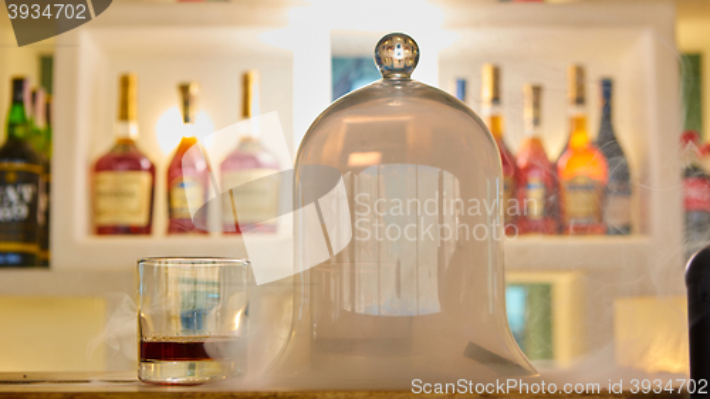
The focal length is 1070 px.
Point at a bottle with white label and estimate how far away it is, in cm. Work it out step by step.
Pixel: (250, 175)
Endpoints: (249, 230), (252, 70)
Size in the image = sqrt((252 - 249)^2 + (230 - 70)^2) = 160 px
Real size: about 24.0 cm
Depth = focal length * real size / size in the image = 1070 * 24.0 / 160 = 160.5 cm
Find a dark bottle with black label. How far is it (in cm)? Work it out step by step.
Pixel: (615, 169)
Endpoints: (604, 78), (621, 233)
Size in the image = sqrt((621 - 604)^2 + (233 - 78)^2) = 156 px
Real size: about 24.4 cm
Depth = focal length * real size / size in the image = 1070 * 24.4 / 156 = 167.4 cm
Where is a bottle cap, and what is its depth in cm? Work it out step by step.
Pixel: (128, 98)
Endpoints: (127, 119), (128, 74)
Size in the image = sqrt((128 - 127)^2 + (119 - 74)^2) = 45 px
Real size: about 7.8 cm
Depth = focal length * real size / size in the image = 1070 * 7.8 / 45 = 185.5 cm
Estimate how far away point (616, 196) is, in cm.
168.1
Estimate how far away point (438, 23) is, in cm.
161.4
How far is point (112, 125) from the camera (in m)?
1.891
